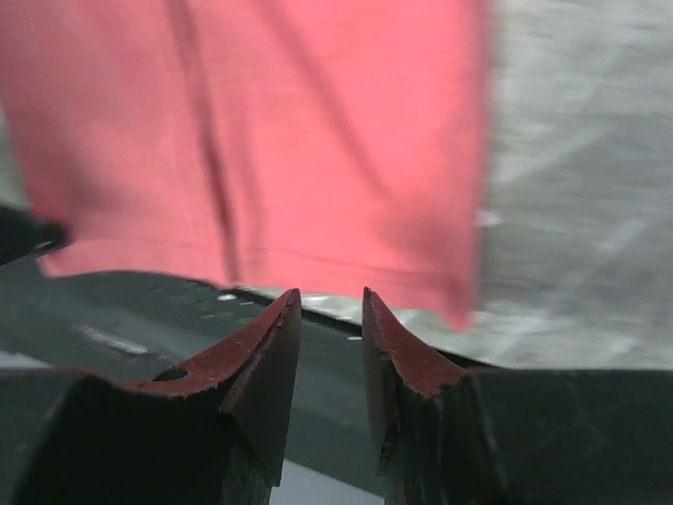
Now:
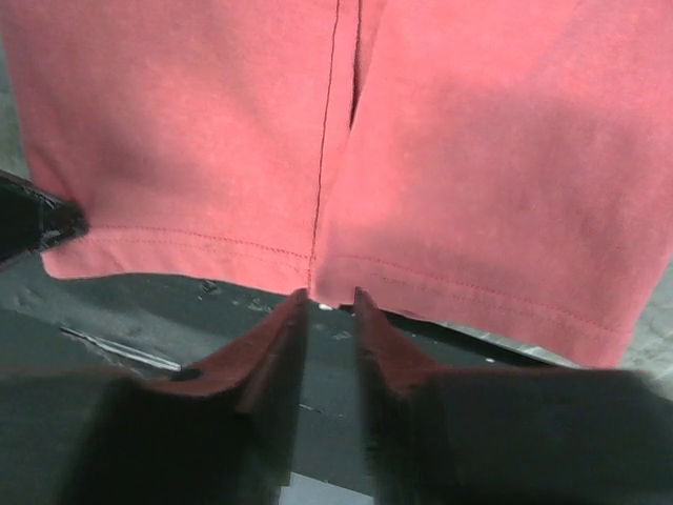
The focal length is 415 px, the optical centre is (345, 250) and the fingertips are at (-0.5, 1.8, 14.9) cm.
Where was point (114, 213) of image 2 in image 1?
[86, 227]
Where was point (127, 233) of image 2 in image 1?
[96, 241]
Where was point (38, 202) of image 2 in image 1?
[32, 224]
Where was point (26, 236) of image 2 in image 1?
[23, 247]
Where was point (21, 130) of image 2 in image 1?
[22, 176]
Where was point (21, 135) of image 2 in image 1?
[22, 179]
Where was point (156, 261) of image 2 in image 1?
[117, 260]
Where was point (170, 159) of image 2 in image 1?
[112, 188]
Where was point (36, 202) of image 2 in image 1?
[30, 224]
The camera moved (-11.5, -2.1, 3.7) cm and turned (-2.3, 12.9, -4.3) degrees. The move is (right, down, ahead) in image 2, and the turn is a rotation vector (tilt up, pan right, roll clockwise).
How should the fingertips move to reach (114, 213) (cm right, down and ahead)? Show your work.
In image 1: (86, 227)
Lens distortion: small
Without the rotation = (86, 227) rotated by (2.3, -12.9, 4.3) degrees = (-66, 177)
Disparity in x = -66 - 114 = -180 px
Pixels from centre = -66 - 345 = -411 px
Depth = (focal length × move right - pixels from centre × move ahead) / disparity = (415 × (-11.5) - (-411) × 3.7) / (-180) = (-4772.5 - (-1520.7)) / (-180) = -3251.8 / (-180) = 18.1 cm
Right of the camera = (x - centre x) × depth / focal length = (114 - 345) × 18.1 / 415 = -10.1 cm
Down from the camera = (y - centre y) × depth / focal length = (213 - 250) × 18.1 / 415 = -1.6 cm
From the fingertips = (right, down, depth) - fingertips = (-10.1, -1.6, 18.1) - (-0.5, 1.8, 14.9) = (-9.6, -3.4, 3.2) cm
Between the fingers? no
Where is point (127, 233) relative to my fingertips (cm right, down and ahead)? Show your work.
In image 1: (96, 241)
Lens distortion: small
Without the rotation = (96, 241) rotated by (2.3, -12.9, 4.3) degrees = (-52, 195)
Disparity in x = -52 - 127 = -179 px
Pixels from centre = -52 - 345 = -397 px
Depth = (focal length × move right - pixels from centre × move ahead) / disparity = (415 × (-11.5) - (-397) × 3.7) / (-179) = (-4772.5 - (-1468.9)) / (-179) = -3303.6 / (-179) = 18.5 cm
Right of the camera = (x - centre x) × depth / focal length = (127 - 345) × 18.5 / 415 = -9.7 cm
Down from the camera = (y - centre y) × depth / focal length = (233 - 250) × 18.5 / 415 = -0.8 cm
From the fingertips = (right, down, depth) - fingertips = (-9.7, -0.8, 18.5) - (-0.5, 1.8, 14.9) = (-9.2, -2.6, 3.6) cm
Between the fingers? no
